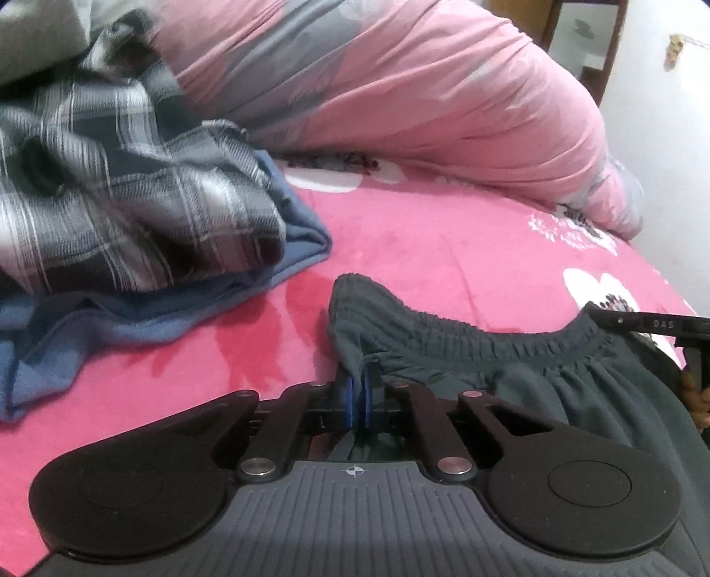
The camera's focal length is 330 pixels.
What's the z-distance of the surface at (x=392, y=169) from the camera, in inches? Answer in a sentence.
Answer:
The depth of the surface at (x=392, y=169) is 16.9 in.
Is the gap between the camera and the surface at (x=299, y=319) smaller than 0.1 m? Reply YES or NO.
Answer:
NO
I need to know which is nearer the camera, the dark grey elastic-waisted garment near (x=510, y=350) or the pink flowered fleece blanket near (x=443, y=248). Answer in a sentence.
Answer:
Of the dark grey elastic-waisted garment near (x=510, y=350) and the pink flowered fleece blanket near (x=443, y=248), the camera is closer to the dark grey elastic-waisted garment.
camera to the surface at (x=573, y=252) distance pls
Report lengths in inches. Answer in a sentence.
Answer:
Relative to the camera, the surface at (x=573, y=252) sits at a depth of 16.1 in.
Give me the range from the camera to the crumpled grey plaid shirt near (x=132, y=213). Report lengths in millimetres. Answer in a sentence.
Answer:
From where the picture was taken, the crumpled grey plaid shirt near (x=132, y=213) is about 107 mm away.
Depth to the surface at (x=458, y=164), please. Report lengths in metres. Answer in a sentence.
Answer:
The depth of the surface at (x=458, y=164) is 0.431 m.
